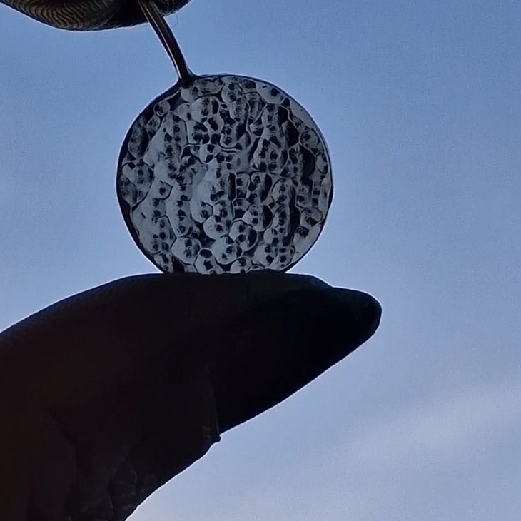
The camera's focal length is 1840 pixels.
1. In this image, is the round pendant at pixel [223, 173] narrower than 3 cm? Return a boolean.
True
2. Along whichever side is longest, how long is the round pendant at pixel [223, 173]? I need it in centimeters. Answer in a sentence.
At its longest, the round pendant at pixel [223, 173] measures roughly 2.5 cm.
